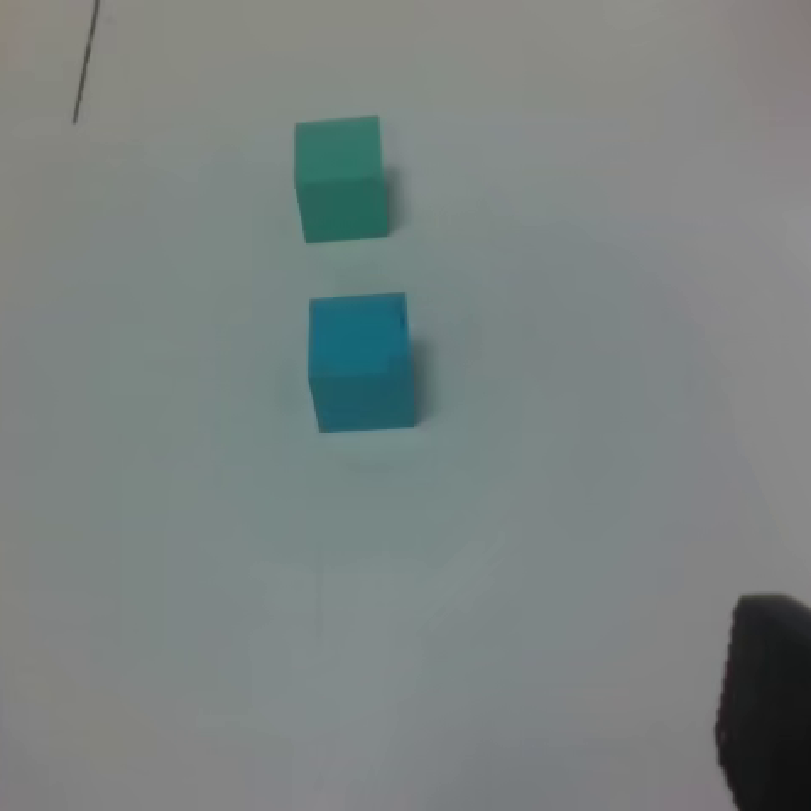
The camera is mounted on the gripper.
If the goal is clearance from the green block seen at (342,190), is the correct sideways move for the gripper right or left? left
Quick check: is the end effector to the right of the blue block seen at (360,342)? no
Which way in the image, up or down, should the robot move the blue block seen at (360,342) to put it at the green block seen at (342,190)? up
